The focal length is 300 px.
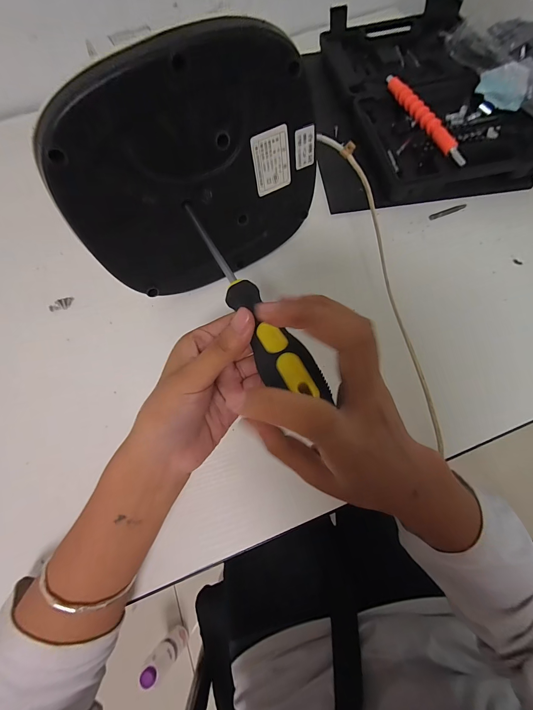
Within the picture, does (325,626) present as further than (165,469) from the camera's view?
Yes

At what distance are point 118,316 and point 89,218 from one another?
122 mm

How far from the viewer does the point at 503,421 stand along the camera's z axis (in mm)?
349

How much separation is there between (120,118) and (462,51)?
461 millimetres

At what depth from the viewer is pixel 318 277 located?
0.346 m

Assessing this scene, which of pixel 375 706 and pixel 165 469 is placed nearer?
pixel 165 469

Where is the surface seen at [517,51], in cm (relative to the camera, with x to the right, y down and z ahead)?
(30.4, -36.8, 36.9)

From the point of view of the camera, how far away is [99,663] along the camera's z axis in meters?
0.204

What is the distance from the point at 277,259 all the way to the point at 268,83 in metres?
0.156

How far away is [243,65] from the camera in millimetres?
210

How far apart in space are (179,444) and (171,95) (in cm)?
23.0

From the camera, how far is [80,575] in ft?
0.614

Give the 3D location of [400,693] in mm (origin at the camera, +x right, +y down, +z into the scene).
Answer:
(127, 323, 289)

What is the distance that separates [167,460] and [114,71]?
9.44 inches

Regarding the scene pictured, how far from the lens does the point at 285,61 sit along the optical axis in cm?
21.7

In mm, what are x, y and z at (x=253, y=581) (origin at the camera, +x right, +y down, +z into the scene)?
(-18, 321, 430)

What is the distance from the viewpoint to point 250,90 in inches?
8.81

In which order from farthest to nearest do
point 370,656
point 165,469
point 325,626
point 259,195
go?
point 325,626 → point 370,656 → point 259,195 → point 165,469

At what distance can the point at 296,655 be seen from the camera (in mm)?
356

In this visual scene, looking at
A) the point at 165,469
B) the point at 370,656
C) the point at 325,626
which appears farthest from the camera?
the point at 325,626

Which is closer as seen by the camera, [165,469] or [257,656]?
[165,469]

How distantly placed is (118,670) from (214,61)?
1127mm

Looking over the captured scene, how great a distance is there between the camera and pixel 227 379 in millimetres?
226
